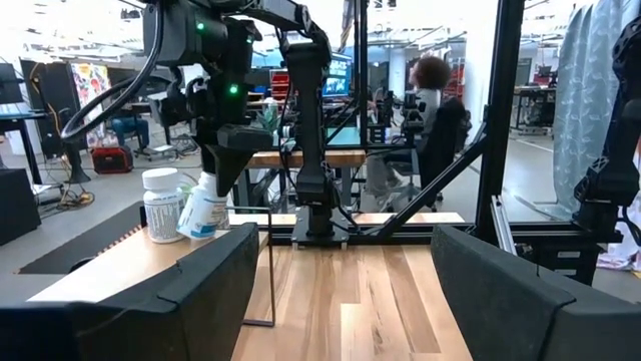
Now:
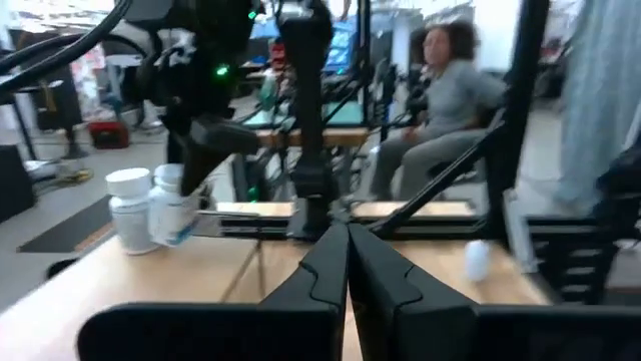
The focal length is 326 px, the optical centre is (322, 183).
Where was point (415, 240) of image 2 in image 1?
[410, 244]
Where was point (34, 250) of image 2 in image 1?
[34, 271]
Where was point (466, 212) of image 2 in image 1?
[457, 219]
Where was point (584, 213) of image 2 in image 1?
[567, 219]
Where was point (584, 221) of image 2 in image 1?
[566, 226]
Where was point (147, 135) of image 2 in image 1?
[149, 161]
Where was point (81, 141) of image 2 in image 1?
[85, 166]
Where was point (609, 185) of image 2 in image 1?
[583, 190]
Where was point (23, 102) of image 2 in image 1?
[30, 128]
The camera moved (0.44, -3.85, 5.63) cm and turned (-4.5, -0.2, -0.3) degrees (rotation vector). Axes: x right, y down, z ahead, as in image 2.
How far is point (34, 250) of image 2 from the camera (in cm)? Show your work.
Match in image 1: (34, 271)
Lens distortion: small
Without the rotation = (34, 271) rotated by (4.5, 0.2, 0.3) degrees = (41, 242)
Parallax in y = 242 − 250 = -8 px, too small to triangulate
Estimated depth ≈ 219.3 cm
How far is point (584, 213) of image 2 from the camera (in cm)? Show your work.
Match in image 1: (567, 219)
Lens distortion: small
Without the rotation = (567, 219) rotated by (4.5, 0.2, 0.3) degrees = (567, 195)
Parallax in y = 195 − 213 = -18 px
Pixels from centre = 195 − 183 = 12 px
Depth = (focal length × move down − pixels from centre × move ahead) ÷ parallax = (326 × (-3.85) − 12 × 5.63) ÷ (-18) = (-1255.1 − 67.56) ÷ (-18) = -1322.66 ÷ (-18) = 73.5 cm
